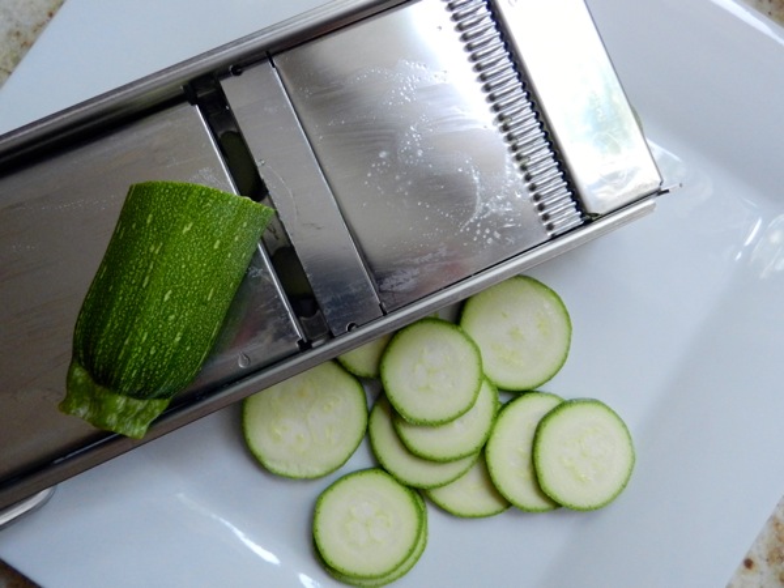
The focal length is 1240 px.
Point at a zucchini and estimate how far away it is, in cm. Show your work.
Pixel: (157, 299)
Edges: (94, 425), (214, 190)
Apparent size = √((214 − 94)² + (425 − 190)²) = 264 px
True size ≈ 9.7 cm
Depth = focal length × true size / apparent size = 1240 × 9.7 / 264 = 45.6 cm
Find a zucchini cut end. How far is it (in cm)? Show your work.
Pixel: (107, 405)
Edges: (67, 390), (152, 421)
Apparent size = √((152 − 67)² + (421 − 390)²) = 90 px
True size ≈ 3.3 cm
Depth = focal length × true size / apparent size = 1240 × 3.3 / 90 = 45.5 cm
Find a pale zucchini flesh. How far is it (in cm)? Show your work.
Pixel: (306, 422)
Edges: (250, 450), (363, 393)
Apparent size = √((363 − 250)² + (450 − 393)²) = 127 px
True size ≈ 5.7 cm
Depth = focal length × true size / apparent size = 1240 × 5.7 / 127 = 55.7 cm
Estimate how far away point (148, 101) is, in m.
0.484
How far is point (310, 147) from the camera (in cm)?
48.7
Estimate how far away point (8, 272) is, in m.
0.479
